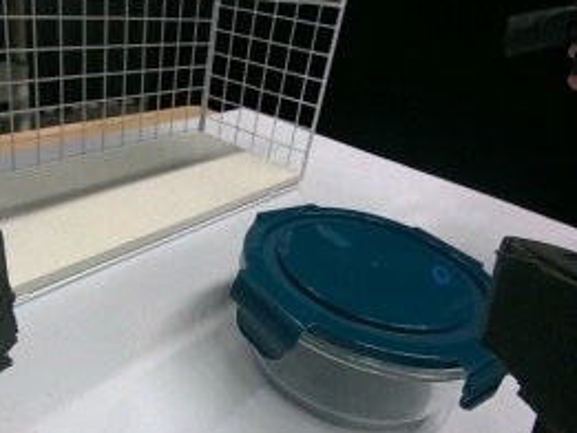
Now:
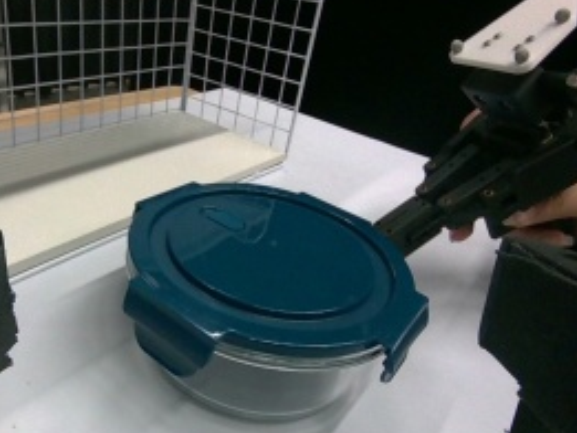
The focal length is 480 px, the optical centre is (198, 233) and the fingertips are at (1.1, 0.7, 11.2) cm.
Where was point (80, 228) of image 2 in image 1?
[101, 245]
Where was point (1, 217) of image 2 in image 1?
[25, 233]
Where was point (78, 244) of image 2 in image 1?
[98, 260]
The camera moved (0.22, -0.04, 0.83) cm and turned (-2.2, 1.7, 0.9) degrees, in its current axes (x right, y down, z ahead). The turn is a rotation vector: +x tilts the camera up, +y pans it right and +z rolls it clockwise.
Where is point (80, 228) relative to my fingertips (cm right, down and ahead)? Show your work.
In image 1: (101, 245)
Lens distortion: small
With the camera's turn undone = (101, 245) rotated by (2.2, -1.7, -0.9) degrees = (86, 228)
Disparity in x = 86 − 80 = 6 px, too small to triangulate
Estimated depth ≈ 33.6 cm
Right of the camera = (x − centre x) × depth ÷ focal length = (80 − 198) × 33.6 ÷ 480 = -8.3 cm
Down from the camera = (y − centre y) × depth ÷ focal length = (228 − 233) × 33.6 ÷ 480 = -0.3 cm
From the fingertips = (right, down, depth) − fingertips = (-8.3, -0.3, 33.6) − (1.1, 0.7, 11.2) = (-9.4, -1.0, 22.4) cm
If I closed now, would that point be between the fingertips? no
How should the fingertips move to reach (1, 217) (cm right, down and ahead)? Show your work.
In image 1: (25, 233)
Lens distortion: small
With the camera's turn undone = (25, 233) rotated by (2.2, -1.7, -0.9) degrees = (8, 217)
Disparity in x = 8 − 1 = 7 px, too small to triangulate
Estimated depth ≈ 33.3 cm
Right of the camera = (x − centre x) × depth ÷ focal length = (1 − 198) × 33.3 ÷ 480 = -13.7 cm
Down from the camera = (y − centre y) × depth ÷ focal length = (217 − 233) × 33.3 ÷ 480 = -1.1 cm
From the fingertips = (right, down, depth) − fingertips = (-13.7, -1.1, 33.3) − (1.1, 0.7, 11.2) = (-14.8, -1.8, 22.1) cm
If I closed now, would that point be between the fingertips? no
